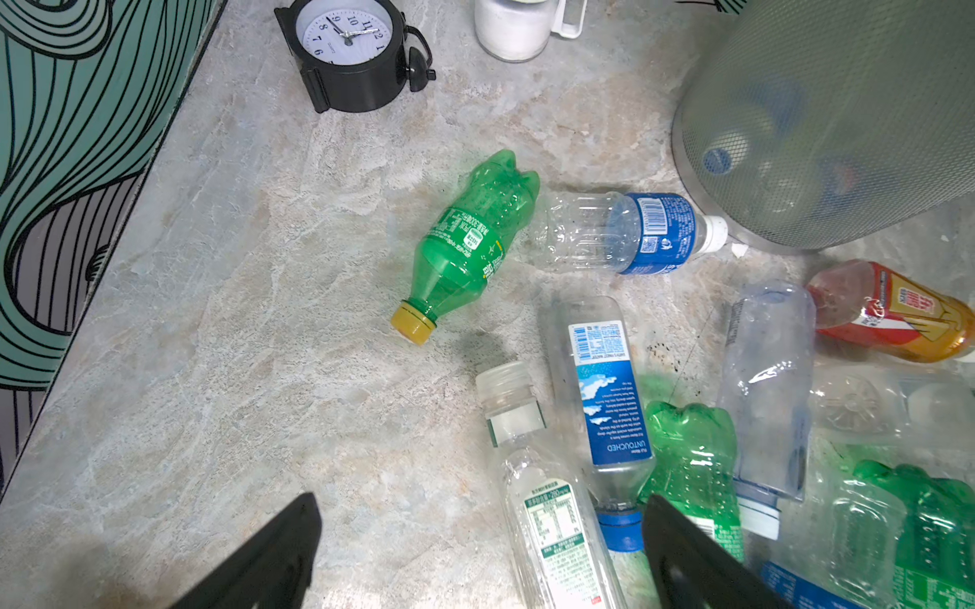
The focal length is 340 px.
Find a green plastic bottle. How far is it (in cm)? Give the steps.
Pixel: (462, 250)
Opposite edges: (405, 335), (516, 169)
Size in the image = √((516 − 405)² + (335 − 169)²) = 200 px
Physical size ≈ 14.9 cm
Depth = focal length × physical size / size in the image = 340 × 14.9 / 200 = 25.3 cm
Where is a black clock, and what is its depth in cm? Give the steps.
Pixel: (343, 36)
Opposite edges: (298, 70), (406, 24)
Size in the image = √((406 − 298)² + (70 − 24)²) = 117 px
Physical size ≈ 10.6 cm
Depth = focal length × physical size / size in the image = 340 × 10.6 / 117 = 30.8 cm
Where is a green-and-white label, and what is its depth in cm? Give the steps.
Pixel: (553, 508)
Opposite edges: (540, 553), (585, 540)
Size in the image = √((585 − 540)² + (553 − 540)²) = 47 px
Physical size ≈ 2.8 cm
Depth = focal length × physical size / size in the image = 340 × 2.8 / 47 = 20.3 cm
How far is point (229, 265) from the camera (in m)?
0.29
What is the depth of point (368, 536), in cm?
24.7
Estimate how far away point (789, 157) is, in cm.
27.1
